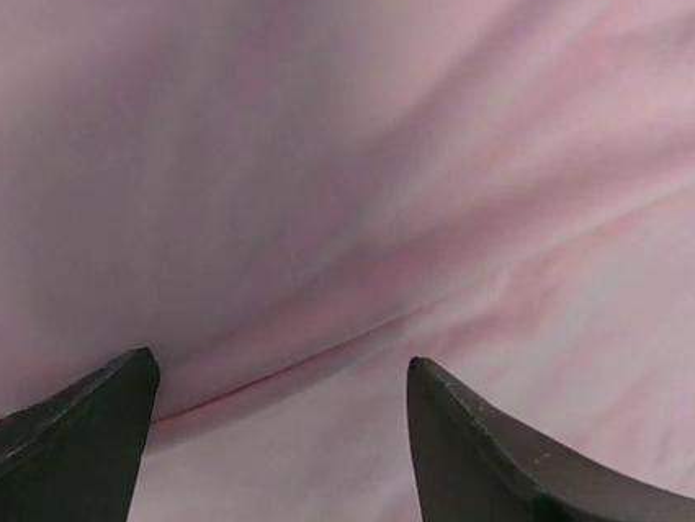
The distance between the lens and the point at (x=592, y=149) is seventeen centimetres.
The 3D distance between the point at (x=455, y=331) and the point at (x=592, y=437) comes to eight centimetres.
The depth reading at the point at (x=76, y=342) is fourteen centimetres.
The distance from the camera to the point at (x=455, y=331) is seventeen centimetres.
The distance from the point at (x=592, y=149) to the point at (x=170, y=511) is fourteen centimetres.
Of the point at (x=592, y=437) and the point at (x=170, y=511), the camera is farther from the point at (x=592, y=437).
